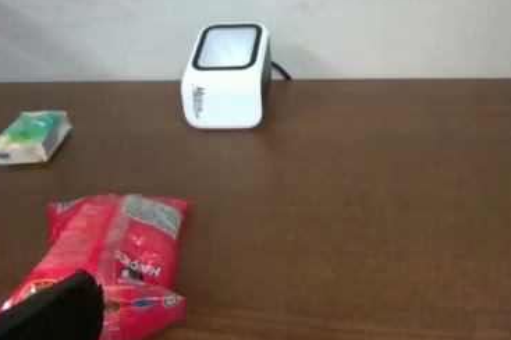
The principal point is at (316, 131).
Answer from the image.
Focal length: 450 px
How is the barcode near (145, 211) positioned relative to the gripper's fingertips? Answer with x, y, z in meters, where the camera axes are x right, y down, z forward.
(-0.127, 0.024, 0.241)
